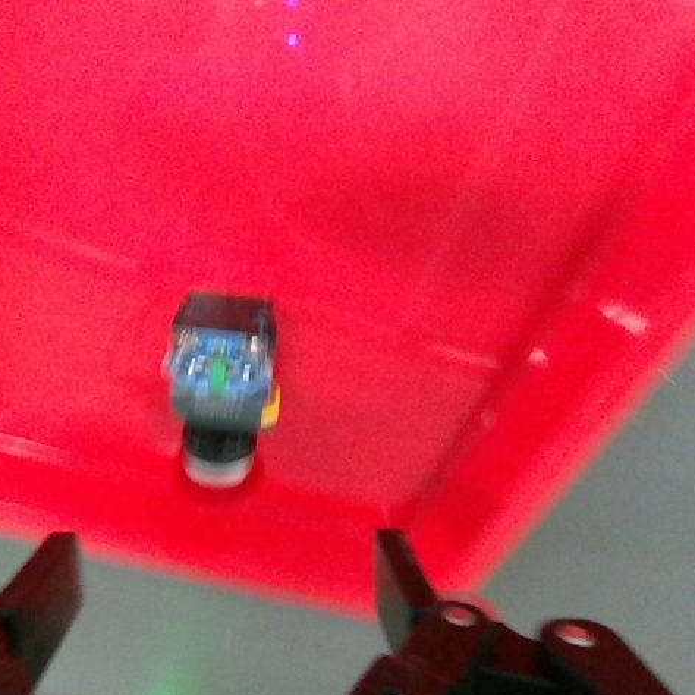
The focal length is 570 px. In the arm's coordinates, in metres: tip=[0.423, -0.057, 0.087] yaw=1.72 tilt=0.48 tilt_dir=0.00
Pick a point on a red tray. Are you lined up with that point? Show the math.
Red tray: pixel (469, 194)
Spot straight below the gripper: (247, 440)
Offset right in the image ≈ 0.074 m
Offset up in the image ≈ 0.086 m
Image right, in the arm's axes = (cos(yaw), sin(yaw)) = (cos(1.72), sin(1.72)) = (-0.149, 0.989)
Image up, in the arm's axes = (-sin(yaw), cos(yaw)) = (-0.989, -0.149)
Move = offset right × image right + offset up × image up = 0.074 × (-0.149, 0.989) + 0.086 × (-0.989, -0.149) = (-0.096, 0.060) m
New position = tip + move = (0.423, -0.057) + (-0.096, 0.060) = (0.327, 0.003) m
Distance to move = √((-0.096)² + 0.060²) = 0.113 m
Lined up (within 0.02 m)? 0.113 ≥ 0.02, so no
